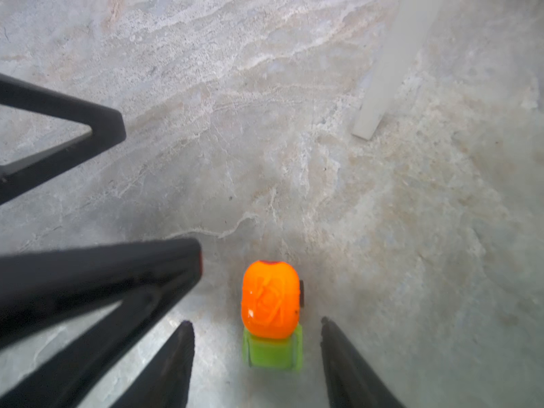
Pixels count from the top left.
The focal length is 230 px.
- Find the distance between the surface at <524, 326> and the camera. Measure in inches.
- The surface at <524, 326> sits about 4.6 in away.
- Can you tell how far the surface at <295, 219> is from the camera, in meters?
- Maybe 0.139 m.
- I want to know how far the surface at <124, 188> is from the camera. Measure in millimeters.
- 154 mm.
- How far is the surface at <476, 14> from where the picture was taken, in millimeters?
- 160 mm from the camera.
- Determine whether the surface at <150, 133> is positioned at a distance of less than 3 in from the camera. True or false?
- False.
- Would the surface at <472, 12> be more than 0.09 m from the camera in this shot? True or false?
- True.
